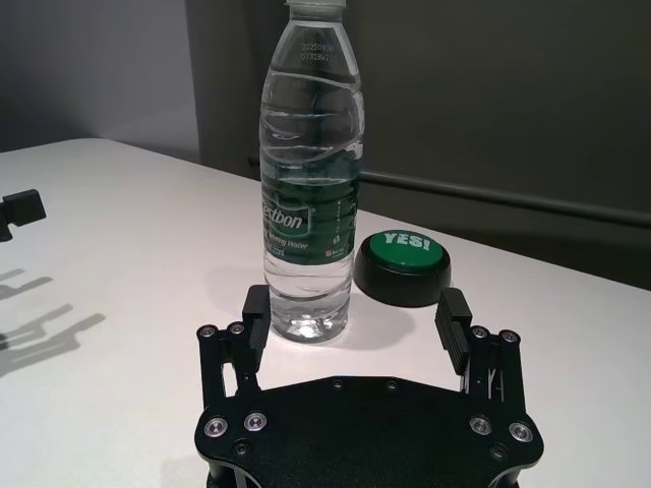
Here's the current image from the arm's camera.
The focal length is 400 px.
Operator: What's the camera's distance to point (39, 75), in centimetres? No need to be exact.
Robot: 66
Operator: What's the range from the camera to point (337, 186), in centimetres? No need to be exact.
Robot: 22
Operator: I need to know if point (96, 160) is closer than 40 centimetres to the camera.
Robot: No.
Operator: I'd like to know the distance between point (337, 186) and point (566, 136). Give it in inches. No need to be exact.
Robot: 25
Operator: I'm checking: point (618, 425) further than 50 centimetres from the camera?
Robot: No.
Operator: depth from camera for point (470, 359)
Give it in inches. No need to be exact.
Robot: 5
